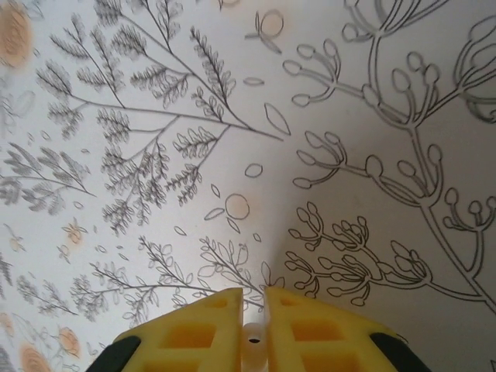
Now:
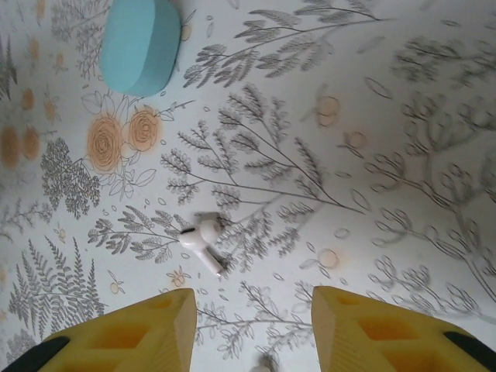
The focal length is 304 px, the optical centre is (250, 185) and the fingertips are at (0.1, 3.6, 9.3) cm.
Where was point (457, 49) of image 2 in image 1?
out of view
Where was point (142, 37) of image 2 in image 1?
out of view
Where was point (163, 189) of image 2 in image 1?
[45, 119]
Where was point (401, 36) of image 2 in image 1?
out of view
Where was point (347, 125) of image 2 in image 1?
[259, 1]
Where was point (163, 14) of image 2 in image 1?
out of view
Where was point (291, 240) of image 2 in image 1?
[192, 182]
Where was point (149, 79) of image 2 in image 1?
out of view
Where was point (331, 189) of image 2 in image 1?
[238, 105]
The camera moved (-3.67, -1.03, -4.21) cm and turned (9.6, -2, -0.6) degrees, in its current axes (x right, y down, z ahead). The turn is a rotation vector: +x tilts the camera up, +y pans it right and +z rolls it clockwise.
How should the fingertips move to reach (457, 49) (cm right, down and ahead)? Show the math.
In image 1: out of view, so can't triangulate
Depth by eye ≈ 11.2 cm
Right of the camera ≈ 7.8 cm
Down from the camera ≈ -5.1 cm
From the fingertips = (right, down, depth) − fingertips = (7.8, -5.1, 11.2) − (0.1, 3.6, 9.3) = (7.7, -8.7, 1.9) cm
Between the fingers? no
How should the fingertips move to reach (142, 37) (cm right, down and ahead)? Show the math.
In image 1: out of view, so can't triangulate
Depth by eye ≈ 15.9 cm
Right of the camera ≈ -5.7 cm
Down from the camera ≈ -7.9 cm
From the fingertips = (right, down, depth) − fingertips = (-5.7, -7.9, 15.9) − (0.1, 3.6, 9.3) = (-5.8, -11.5, 6.6) cm
Between the fingers? no
